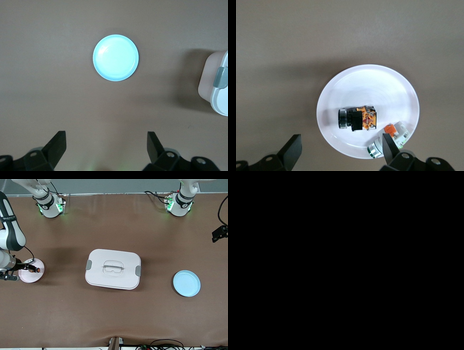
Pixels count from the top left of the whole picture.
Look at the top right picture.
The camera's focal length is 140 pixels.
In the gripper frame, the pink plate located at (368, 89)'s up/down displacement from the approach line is 42 millimetres up.
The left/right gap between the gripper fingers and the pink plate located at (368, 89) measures 44 millimetres to the right.
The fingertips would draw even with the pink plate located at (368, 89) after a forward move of 96 millimetres.
